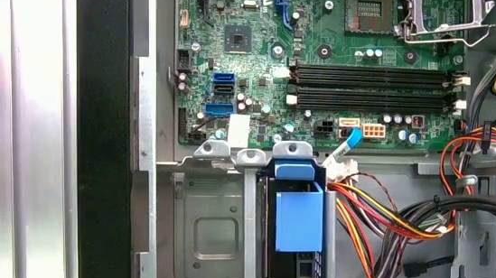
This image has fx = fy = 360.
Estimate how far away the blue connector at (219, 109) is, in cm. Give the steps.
Actual span ≈ 2.3 cm
Endpoints: (204, 109), (233, 109)
Span in the image = 233 − 204 = 29 px
Distance = focal length × actual span / span in the image = 360 × 2.3 / 29 = 28.6 cm
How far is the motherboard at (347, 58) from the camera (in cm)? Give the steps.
Actual span ≈ 23.9 cm
Endpoints: (176, 58), (463, 58)
Span in the image = 463 − 176 = 287 px
Distance = focal length × actual span / span in the image = 360 × 23.9 / 287 = 30.0 cm
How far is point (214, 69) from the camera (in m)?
0.285
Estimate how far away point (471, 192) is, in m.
0.285
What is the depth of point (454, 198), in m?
0.261
